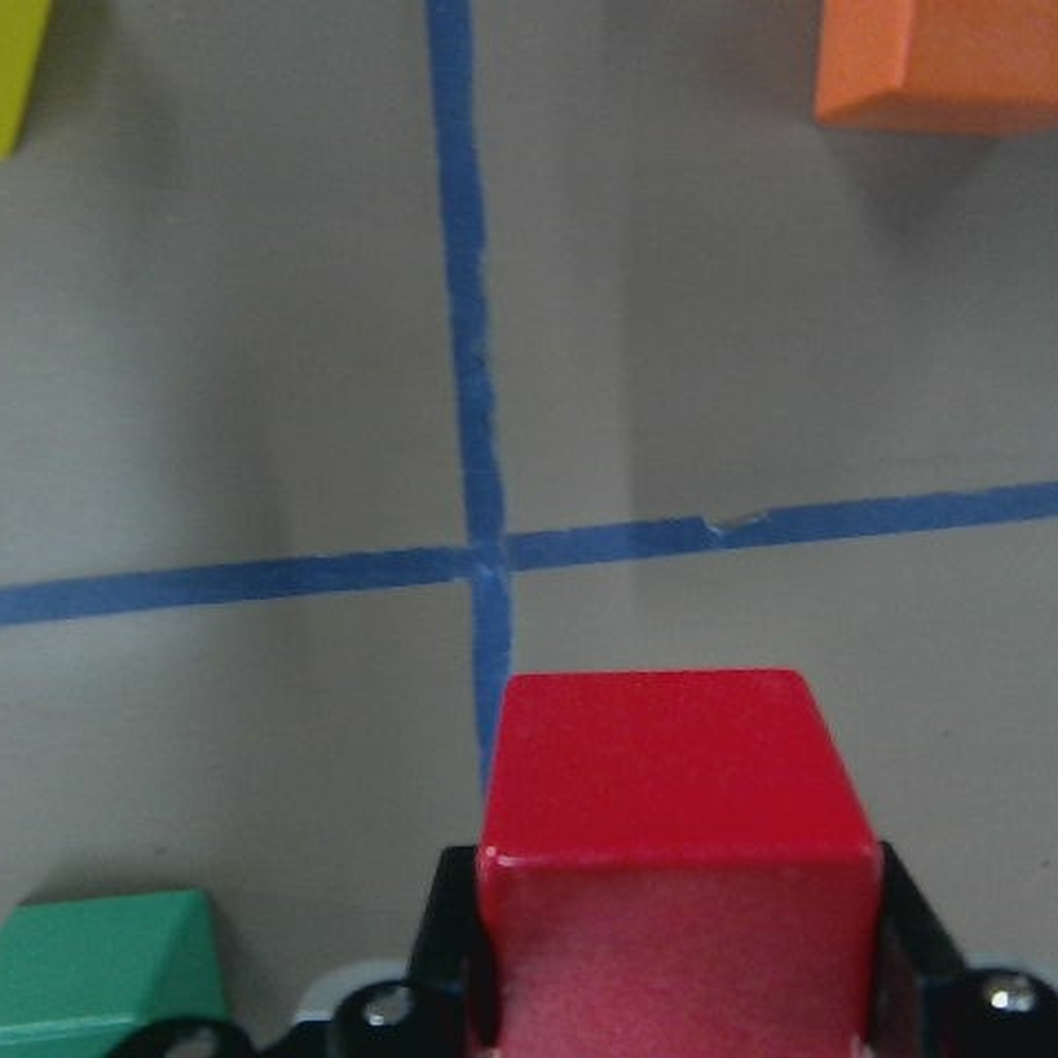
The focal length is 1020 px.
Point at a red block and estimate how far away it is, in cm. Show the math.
Position in the image: (682, 858)
Edges: (479, 864), (880, 864)
Size in pixels = 880 - 479 = 401 px
Real size ≈ 5.3 cm
Distance = focal length × real size / size in pixels = 1020 × 5.3 / 401 = 13.5 cm
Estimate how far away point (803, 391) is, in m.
0.25
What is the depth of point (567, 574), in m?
0.26
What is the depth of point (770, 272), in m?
0.24
